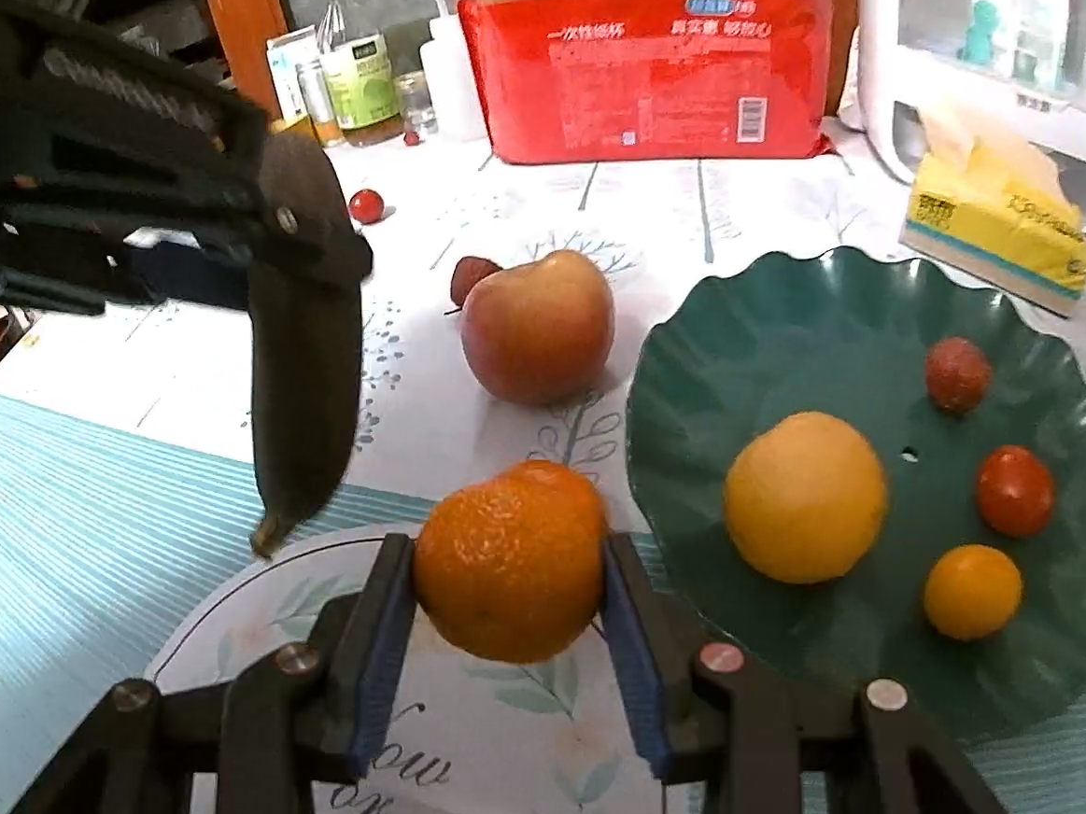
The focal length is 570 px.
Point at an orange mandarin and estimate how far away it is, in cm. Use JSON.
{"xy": [512, 561], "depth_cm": 10.5}
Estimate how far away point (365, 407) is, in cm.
27.1
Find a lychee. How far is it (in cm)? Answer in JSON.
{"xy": [958, 372], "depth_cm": 18.1}
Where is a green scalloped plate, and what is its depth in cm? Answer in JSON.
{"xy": [832, 307], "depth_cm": 25.0}
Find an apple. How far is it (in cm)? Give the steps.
Position in the image: (540, 328)
Edge pixels: (460, 335), (614, 323)
Span in pixels = √((614 - 460)² + (335 - 323)²) = 154 px
Physical span ≈ 6.2 cm
Depth = focal length · physical span / span in pixels = 570 · 6.2 / 154 = 22.9 cm
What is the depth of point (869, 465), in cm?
14.4
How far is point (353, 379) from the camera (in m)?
0.155
